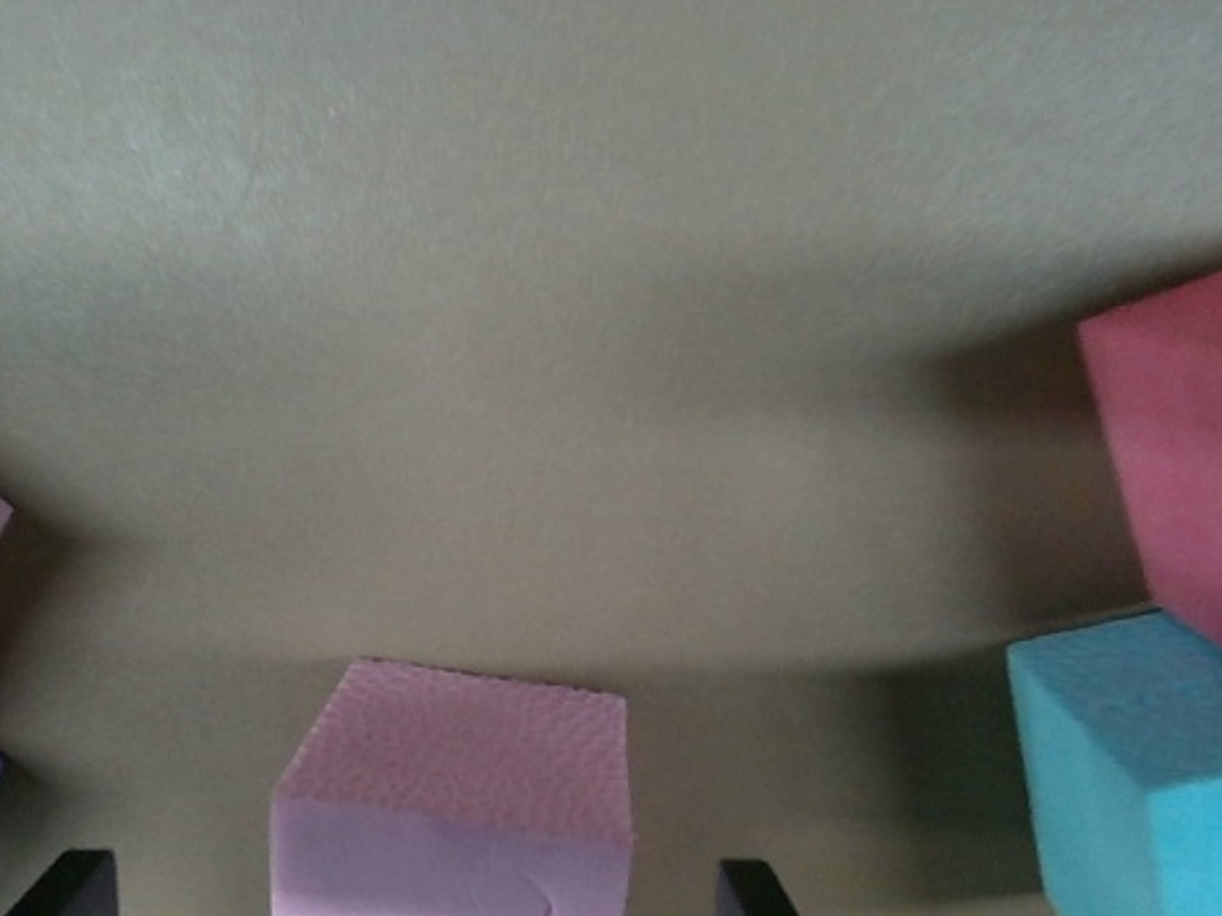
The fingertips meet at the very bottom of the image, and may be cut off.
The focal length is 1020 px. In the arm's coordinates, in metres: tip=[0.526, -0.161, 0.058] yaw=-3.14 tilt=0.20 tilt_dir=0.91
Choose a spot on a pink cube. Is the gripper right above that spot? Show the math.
Pink cube: pixel (453, 898)
Where the gripper would land: (424, 887)
Error right in the picture ≈ 0.004 m
Error up in the picture ≈ -0.002 m
Picture right, in the arm's axes = (cos(yaw), sin(yaw)) = (cos(-3.14), sin(-3.14)) = (-1.000, -0.002)
Picture up, in the arm's axes = (-sin(yaw), cos(yaw)) = (0.002, -1.000)
Move = error right * picture right + error up * picture up = 0.004 * (-1.000, -0.002) + (-0.002) * (0.002, -1.000) = (-0.004, 0.002) m
New position = tip + move = (0.526, -0.161) + (-0.004, 0.002) = (0.522, -0.159) m
Length of the move = sqrt((-0.004)^2 + 0.002^2) = 0.004 m
Lined up (within 0.02 m)? 0.004 < 0.02, so yes
